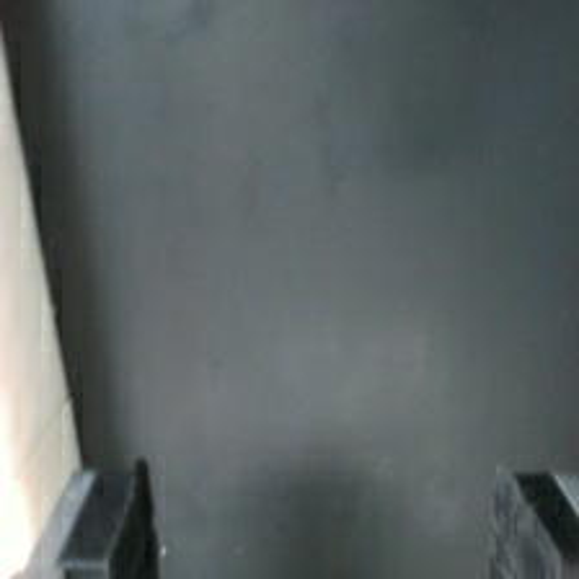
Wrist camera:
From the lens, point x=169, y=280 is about 0.129 m away.
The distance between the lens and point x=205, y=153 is 0.120 m.
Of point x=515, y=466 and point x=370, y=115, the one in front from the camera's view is point x=370, y=115.
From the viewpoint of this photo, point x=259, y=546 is 0.151 m away.
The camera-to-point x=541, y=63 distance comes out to 0.109 m.
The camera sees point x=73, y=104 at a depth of 0.119 m.
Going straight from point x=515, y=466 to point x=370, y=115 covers 0.084 m.
